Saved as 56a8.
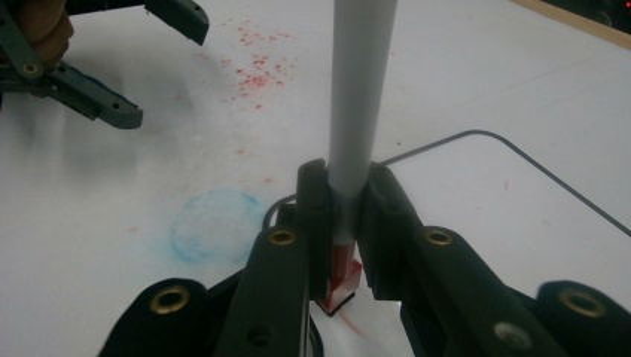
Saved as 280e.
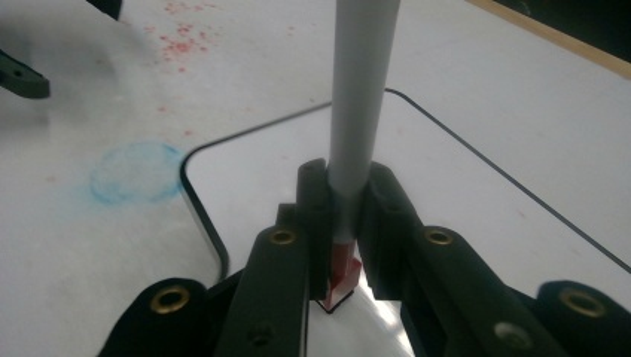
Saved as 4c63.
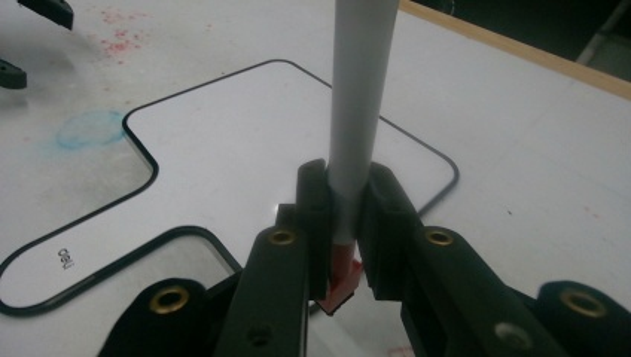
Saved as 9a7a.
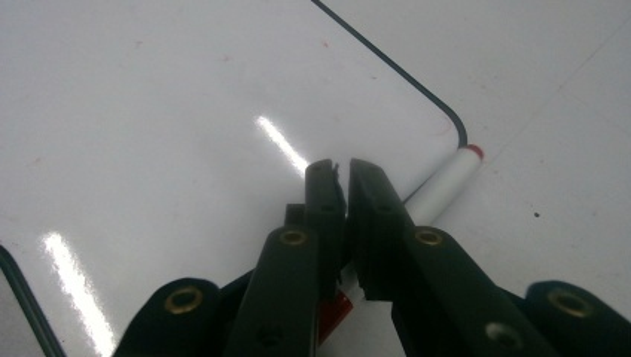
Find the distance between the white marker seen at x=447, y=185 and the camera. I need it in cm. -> From the viewpoint of this photo, the white marker seen at x=447, y=185 is 12.9 cm away.
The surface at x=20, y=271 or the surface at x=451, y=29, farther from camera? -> In terms of distance to the camera, between the surface at x=20, y=271 and the surface at x=451, y=29 the larger belongs to the surface at x=451, y=29.
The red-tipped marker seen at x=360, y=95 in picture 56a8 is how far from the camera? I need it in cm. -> Relative to the camera, the red-tipped marker seen at x=360, y=95 in picture 56a8 sits at a depth of 7.0 cm.
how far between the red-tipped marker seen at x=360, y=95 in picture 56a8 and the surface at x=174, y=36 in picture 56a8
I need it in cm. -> In the real scene, the red-tipped marker seen at x=360, y=95 in picture 56a8 and the surface at x=174, y=36 in picture 56a8 are separated by 27.9 cm, point to point.
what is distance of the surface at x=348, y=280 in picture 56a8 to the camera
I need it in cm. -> In camera coordinates, the surface at x=348, y=280 in picture 56a8 has a depth of 11.1 cm.
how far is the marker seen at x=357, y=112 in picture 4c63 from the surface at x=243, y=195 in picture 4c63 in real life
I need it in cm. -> From the surface at x=243, y=195 in picture 4c63 to the marker seen at x=357, y=112 in picture 4c63 it is 13.8 cm.
